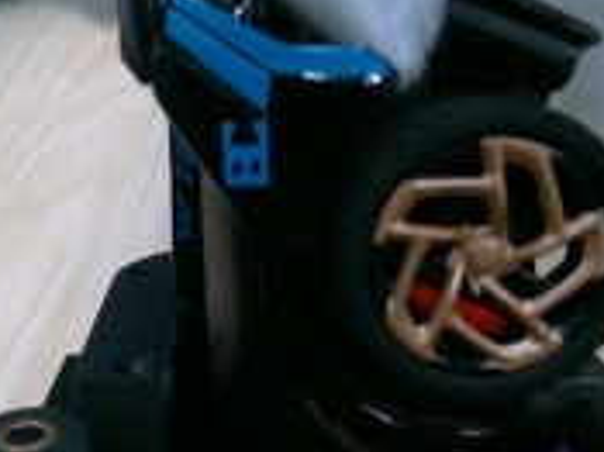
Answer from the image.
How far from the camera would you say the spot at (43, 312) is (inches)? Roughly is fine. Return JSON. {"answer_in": 8}
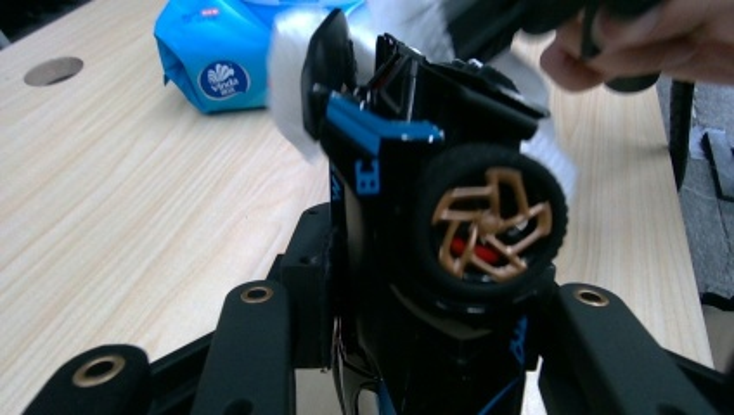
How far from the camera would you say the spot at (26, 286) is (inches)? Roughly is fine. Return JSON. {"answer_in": 8}
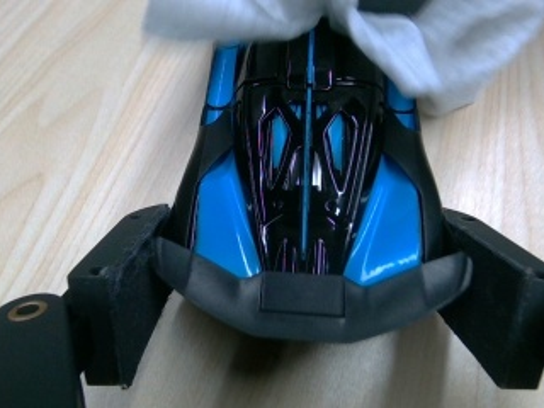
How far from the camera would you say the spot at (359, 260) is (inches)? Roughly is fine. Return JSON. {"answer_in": 3}
